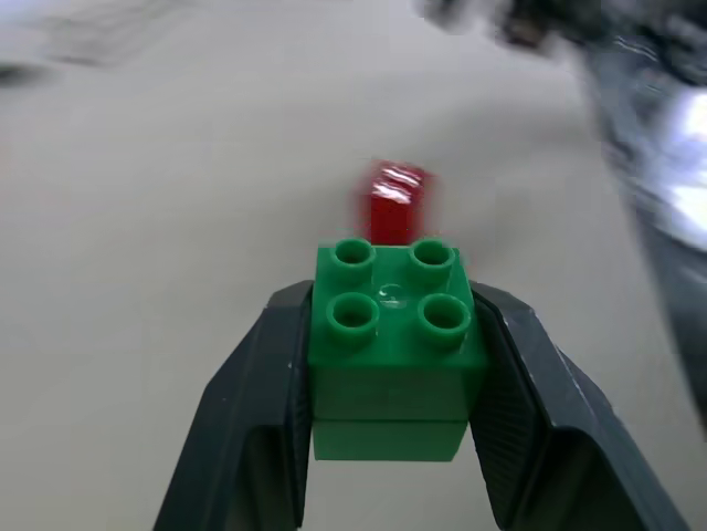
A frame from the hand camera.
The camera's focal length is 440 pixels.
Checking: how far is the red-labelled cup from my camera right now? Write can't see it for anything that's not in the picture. can't see it
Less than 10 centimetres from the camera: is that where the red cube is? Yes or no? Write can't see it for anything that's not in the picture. No
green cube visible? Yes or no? Yes
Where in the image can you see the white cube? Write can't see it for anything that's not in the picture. can't see it
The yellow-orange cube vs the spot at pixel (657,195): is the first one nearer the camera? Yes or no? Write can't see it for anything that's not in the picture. can't see it
